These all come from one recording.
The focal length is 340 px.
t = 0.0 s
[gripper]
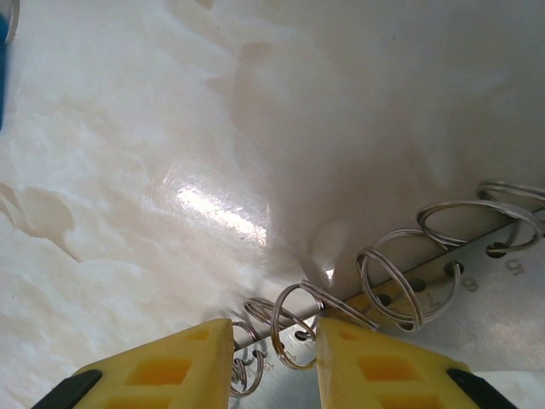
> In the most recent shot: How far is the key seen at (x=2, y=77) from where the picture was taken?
Seen from the camera, the key seen at (x=2, y=77) lies at a depth of 11 cm.
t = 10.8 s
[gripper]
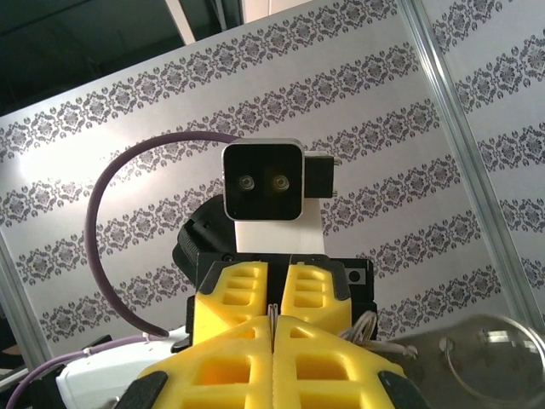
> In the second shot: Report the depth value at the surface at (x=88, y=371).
Seen from the camera, the surface at (x=88, y=371) lies at a depth of 34 cm.
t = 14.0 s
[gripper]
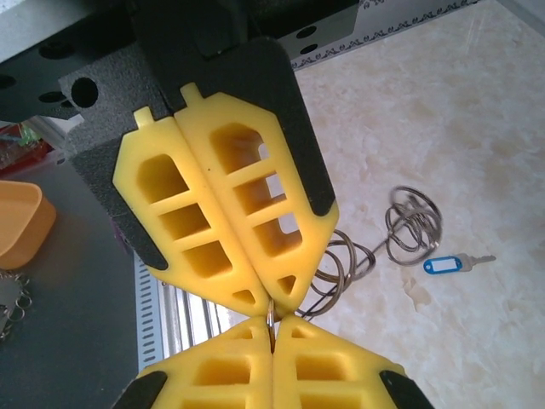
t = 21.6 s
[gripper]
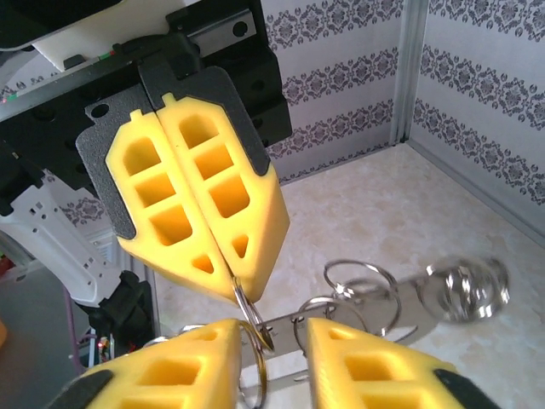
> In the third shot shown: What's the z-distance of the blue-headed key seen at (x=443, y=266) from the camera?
The camera sees the blue-headed key seen at (x=443, y=266) at a depth of 45 cm.
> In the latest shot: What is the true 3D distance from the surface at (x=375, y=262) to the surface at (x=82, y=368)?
Measured point to point, the surface at (x=375, y=262) and the surface at (x=82, y=368) are 56 cm apart.
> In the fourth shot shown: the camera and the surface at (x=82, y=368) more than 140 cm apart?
no
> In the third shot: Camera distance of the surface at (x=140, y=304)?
The surface at (x=140, y=304) lies at roughly 53 cm from the camera.
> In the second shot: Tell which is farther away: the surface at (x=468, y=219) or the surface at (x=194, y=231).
Measured from the camera, the farther of the surface at (x=468, y=219) and the surface at (x=194, y=231) is the surface at (x=468, y=219).
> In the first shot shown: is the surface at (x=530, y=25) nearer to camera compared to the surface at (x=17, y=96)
yes
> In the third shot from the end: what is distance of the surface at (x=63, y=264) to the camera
Looking through the camera, the surface at (x=63, y=264) is about 72 cm away.
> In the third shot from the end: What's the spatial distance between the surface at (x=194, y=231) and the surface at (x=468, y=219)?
The 3D distance between the surface at (x=194, y=231) and the surface at (x=468, y=219) comes to 71 cm.
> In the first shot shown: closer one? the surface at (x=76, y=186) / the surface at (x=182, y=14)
Out of the surface at (x=76, y=186) and the surface at (x=182, y=14), closest to the camera is the surface at (x=182, y=14).
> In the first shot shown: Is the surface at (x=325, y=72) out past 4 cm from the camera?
yes
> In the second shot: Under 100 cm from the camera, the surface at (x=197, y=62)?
yes
